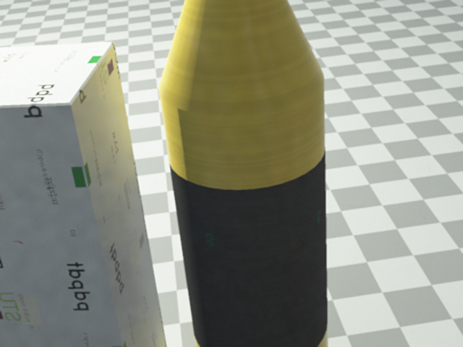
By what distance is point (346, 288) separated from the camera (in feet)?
1.517

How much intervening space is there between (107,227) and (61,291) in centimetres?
3.6

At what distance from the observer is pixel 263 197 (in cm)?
29.9

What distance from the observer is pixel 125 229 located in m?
0.316

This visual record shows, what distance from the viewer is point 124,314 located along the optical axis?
31.1cm

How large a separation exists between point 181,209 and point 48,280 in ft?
0.229

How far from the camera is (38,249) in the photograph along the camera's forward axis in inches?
11.16

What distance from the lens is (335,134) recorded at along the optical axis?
0.662 meters

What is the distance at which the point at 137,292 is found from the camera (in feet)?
1.101

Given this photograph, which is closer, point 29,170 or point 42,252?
point 29,170

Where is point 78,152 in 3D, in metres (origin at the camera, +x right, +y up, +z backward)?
(-0.058, 0.008, -0.258)

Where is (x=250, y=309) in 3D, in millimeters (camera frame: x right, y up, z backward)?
(9, -66, -330)

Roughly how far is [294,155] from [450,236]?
255 mm

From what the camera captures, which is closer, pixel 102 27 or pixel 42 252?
pixel 42 252

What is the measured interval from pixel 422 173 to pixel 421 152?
37 millimetres

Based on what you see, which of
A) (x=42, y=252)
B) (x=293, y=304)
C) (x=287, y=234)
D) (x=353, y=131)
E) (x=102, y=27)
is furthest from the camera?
(x=102, y=27)

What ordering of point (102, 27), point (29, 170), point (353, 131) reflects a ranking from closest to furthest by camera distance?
point (29, 170) < point (353, 131) < point (102, 27)

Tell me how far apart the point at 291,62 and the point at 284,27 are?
0.049 ft

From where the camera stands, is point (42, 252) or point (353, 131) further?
point (353, 131)

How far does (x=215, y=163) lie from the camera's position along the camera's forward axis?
0.960 feet

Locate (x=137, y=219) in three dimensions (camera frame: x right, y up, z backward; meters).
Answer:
(-0.047, -0.023, -0.338)

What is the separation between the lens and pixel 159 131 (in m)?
0.701

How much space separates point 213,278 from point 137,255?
4.0 cm
